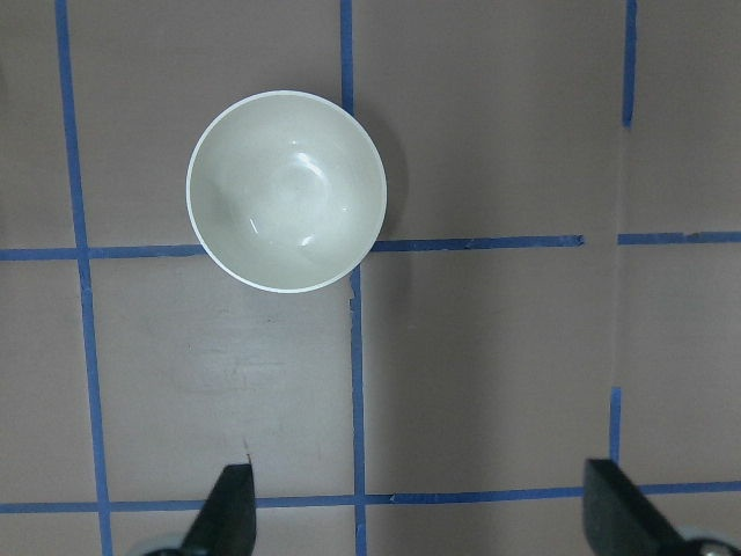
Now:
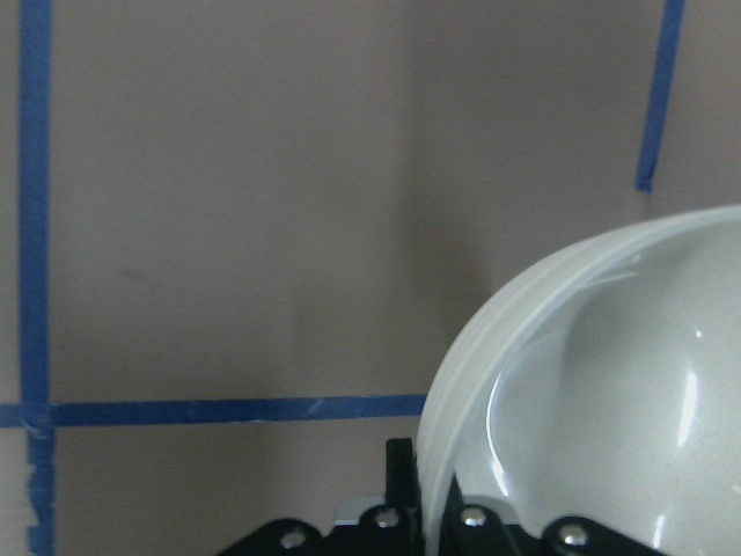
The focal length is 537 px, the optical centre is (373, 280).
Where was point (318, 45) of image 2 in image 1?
[461, 77]
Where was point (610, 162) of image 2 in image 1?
[609, 114]
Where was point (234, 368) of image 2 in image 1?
[430, 225]
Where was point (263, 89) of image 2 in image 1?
[439, 99]
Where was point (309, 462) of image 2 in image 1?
[466, 271]
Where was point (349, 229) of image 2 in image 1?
[479, 158]
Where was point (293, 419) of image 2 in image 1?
[458, 250]
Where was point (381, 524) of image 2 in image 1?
on the gripper
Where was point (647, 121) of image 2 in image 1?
[627, 92]
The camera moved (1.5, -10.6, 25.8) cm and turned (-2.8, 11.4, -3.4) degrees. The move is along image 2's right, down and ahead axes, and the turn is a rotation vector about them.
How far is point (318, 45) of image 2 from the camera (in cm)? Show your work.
Same point in image 1: (461, 77)
Lens distortion: small
With the camera's turn undone = (461, 77) rotated by (2.8, -11.4, 3.4) degrees = (367, 52)
Parallax in x = 367 - 318 = 49 px
Pixels from centre = 367 - 373 = -6 px
Depth = (focal length * move right - pixels from centre * move ahead) / parallax = (537 * 1.5 - (-6) * 25.8) / 49 = (805.5 - (-154.8)) / 49 = 960.3 / 49 = 19.6 cm
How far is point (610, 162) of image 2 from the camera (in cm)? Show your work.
Same point in image 1: (609, 114)
Lens distortion: small
With the camera's turn undone = (609, 114) rotated by (2.8, -11.4, 3.4) degrees = (502, 107)
Parallax in x = 502 - 610 = -108 px
Pixels from centre = 502 - 373 = 129 px
Depth = (focal length * move right - pixels from centre * move ahead) / parallax = (537 * 1.5 - 129 * 25.8) / (-108) = (805.5 - 3328.2) / (-108) = -2522.7 / (-108) = 23.4 cm
